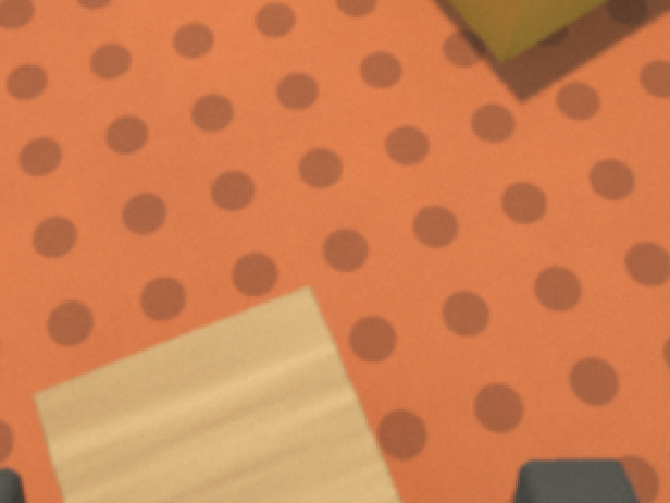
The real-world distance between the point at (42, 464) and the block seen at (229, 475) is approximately 2.6 inches.
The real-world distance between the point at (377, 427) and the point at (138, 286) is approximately 2.4 inches.
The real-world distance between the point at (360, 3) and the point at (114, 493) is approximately 5.4 inches.
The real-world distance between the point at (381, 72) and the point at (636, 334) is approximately 3.3 inches.
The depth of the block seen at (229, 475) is 5.9 inches.
